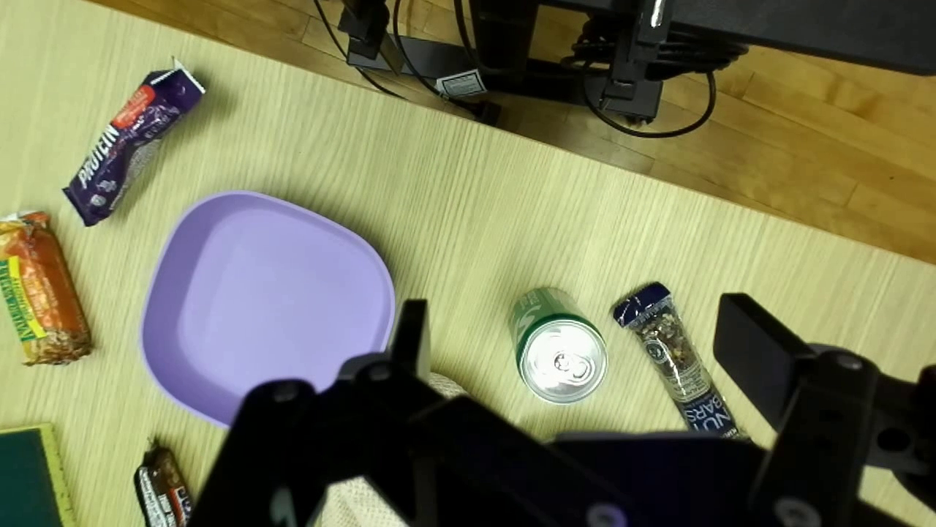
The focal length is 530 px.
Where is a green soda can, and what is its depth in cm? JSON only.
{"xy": [548, 314], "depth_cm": 33.5}
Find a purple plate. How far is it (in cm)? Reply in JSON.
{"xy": [270, 293], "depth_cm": 43.4}
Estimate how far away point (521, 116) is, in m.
1.110
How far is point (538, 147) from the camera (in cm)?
41.3
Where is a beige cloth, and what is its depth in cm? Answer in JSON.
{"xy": [357, 504], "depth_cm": 37.8}
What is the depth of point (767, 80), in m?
1.073
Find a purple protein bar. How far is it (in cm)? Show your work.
Location: (135, 143)
Opposite edges: (76, 211), (187, 70)
Size in pixels = sqrt((187 - 76)^2 + (211 - 70)^2) = 179 px
Actual size ≈ 14.0 cm
Depth = focal length * actual size / size in pixels = 530 * 14.0 / 179 = 41.5 cm
